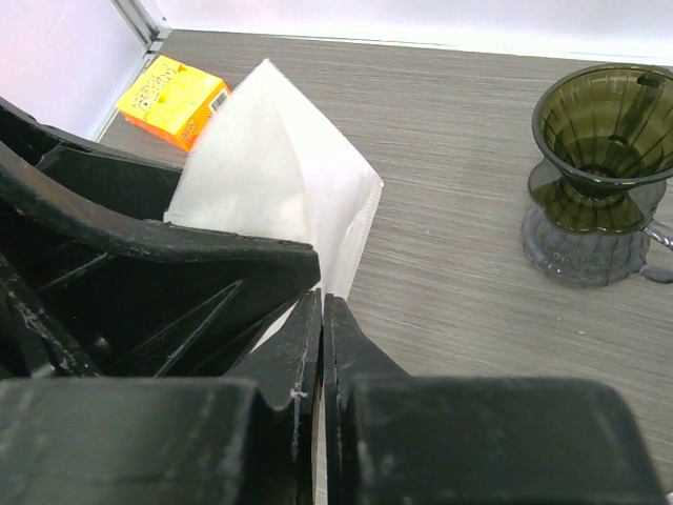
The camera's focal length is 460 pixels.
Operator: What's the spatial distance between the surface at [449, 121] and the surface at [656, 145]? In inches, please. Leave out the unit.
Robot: 10.0
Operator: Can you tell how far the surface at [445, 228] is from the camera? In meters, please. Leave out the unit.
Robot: 0.490
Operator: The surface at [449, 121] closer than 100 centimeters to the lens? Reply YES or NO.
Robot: YES.
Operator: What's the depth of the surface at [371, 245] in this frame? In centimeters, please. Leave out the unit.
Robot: 50.2
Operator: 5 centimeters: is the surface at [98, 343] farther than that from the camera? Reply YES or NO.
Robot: YES.
